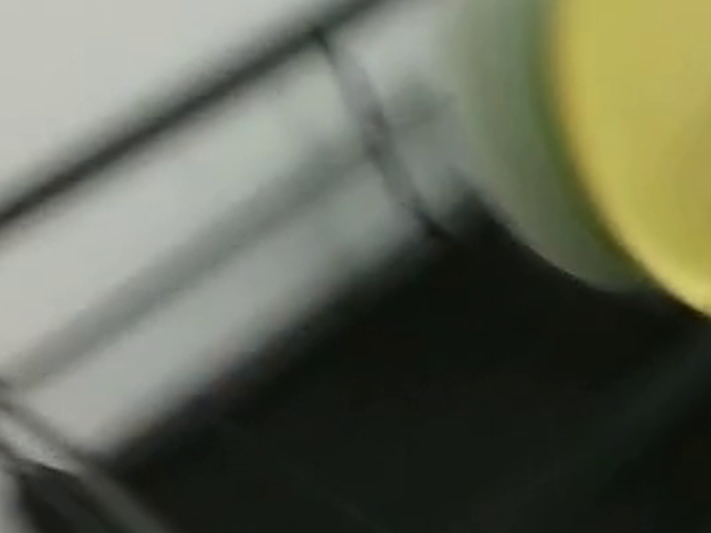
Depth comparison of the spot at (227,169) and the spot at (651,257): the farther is the spot at (227,169).
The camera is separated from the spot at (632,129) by 49.1 cm.
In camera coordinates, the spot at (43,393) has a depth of 61.3 cm.
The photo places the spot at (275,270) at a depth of 64.9 cm.
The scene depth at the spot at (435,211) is 68.1 cm.
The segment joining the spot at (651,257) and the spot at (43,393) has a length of 24.0 cm.
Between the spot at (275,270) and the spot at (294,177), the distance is 3.8 cm.
